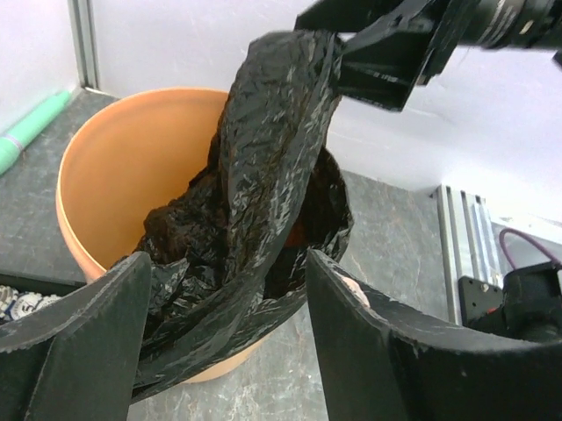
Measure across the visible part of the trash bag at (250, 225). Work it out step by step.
True span ≈ 22.0 cm
Opposite edges: (149, 396), (338, 79)
Span in the image = sqrt((338 - 149)^2 + (396 - 79)^2) = 369 px
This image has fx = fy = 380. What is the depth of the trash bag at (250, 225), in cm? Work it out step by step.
Distance from the camera = focal length * true span / span in the image = 380 * 22.0 / 369 = 22.7 cm
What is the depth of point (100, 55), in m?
0.73
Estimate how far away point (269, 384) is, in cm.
45.3
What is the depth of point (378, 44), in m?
0.24
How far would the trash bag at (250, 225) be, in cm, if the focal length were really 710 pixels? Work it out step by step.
Distance from the camera = focal length * true span / span in the image = 710 * 22.0 / 369 = 42.3 cm
